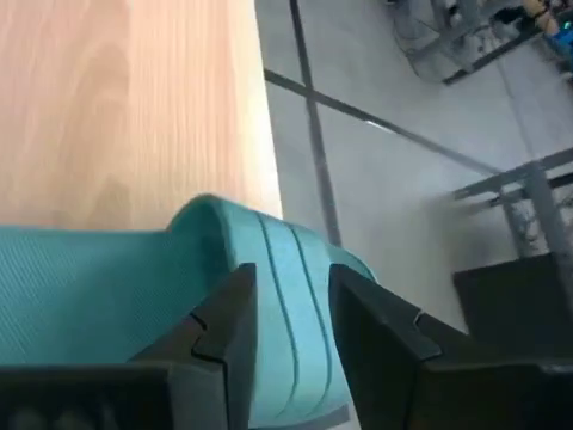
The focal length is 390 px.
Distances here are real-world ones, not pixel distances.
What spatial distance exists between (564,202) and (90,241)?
122.13 inches

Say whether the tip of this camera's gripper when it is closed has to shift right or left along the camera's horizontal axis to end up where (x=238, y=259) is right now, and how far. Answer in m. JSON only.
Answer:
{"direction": "left", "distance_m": 0.026}

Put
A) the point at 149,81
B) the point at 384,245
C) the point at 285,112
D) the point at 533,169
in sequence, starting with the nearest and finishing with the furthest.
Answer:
the point at 149,81, the point at 285,112, the point at 384,245, the point at 533,169

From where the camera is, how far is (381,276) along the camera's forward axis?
6.425 ft

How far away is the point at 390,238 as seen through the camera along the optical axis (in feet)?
6.938

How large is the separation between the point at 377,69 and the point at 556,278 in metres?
1.613

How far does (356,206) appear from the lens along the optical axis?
2001 millimetres

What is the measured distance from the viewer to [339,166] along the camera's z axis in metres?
2.010

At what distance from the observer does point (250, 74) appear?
312 mm

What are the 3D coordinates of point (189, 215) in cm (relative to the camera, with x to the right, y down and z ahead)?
(-5.0, 0.0, 19.7)

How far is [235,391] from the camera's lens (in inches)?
2.49

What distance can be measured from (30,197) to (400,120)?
8.662 feet

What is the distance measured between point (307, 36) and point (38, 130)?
225.0cm

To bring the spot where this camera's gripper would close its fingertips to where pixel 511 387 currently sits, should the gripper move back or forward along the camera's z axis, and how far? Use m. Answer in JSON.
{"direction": "back", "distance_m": 0.066}

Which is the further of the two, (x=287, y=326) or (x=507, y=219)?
(x=507, y=219)

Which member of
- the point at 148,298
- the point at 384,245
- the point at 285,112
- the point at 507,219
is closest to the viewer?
the point at 148,298

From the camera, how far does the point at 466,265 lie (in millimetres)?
2555

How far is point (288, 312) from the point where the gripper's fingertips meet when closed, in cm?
7.6

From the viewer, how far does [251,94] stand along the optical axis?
306 millimetres

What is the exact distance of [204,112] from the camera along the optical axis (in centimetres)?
26.8

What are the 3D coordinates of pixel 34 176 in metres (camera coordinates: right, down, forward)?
(-0.124, -0.019, 0.183)

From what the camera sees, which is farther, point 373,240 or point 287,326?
point 373,240

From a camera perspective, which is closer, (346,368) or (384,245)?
(346,368)

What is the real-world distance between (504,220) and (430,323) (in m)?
3.531

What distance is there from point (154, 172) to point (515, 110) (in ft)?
16.086

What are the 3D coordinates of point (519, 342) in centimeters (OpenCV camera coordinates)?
(123.2, 67.3, 211.6)

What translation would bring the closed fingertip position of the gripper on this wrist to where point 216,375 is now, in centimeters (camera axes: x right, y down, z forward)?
(-1.4, 0.3, -6.0)
